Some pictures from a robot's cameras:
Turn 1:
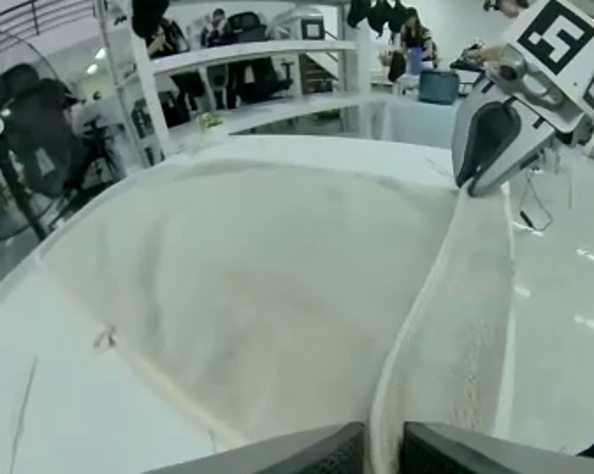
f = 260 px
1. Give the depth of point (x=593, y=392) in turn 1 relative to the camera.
47.5 cm
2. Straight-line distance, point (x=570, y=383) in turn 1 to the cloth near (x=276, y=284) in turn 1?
118.2 cm
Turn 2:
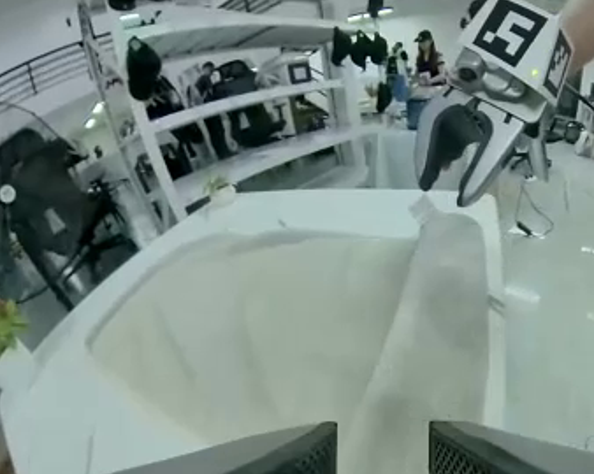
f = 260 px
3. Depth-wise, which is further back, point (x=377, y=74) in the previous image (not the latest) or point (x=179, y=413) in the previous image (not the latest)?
point (x=377, y=74) in the previous image (not the latest)
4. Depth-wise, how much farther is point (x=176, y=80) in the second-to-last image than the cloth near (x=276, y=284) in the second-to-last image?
220.8 cm
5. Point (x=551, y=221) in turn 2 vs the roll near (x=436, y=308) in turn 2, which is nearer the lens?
the roll near (x=436, y=308) in turn 2
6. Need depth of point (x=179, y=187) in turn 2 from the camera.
168.9 cm
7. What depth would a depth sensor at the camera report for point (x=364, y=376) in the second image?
18.8 cm
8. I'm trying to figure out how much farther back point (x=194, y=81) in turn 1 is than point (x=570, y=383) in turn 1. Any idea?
200.1 cm
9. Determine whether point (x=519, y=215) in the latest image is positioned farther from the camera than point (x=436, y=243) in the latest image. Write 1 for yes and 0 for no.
1
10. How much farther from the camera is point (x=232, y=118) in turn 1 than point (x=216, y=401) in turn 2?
141.6 cm
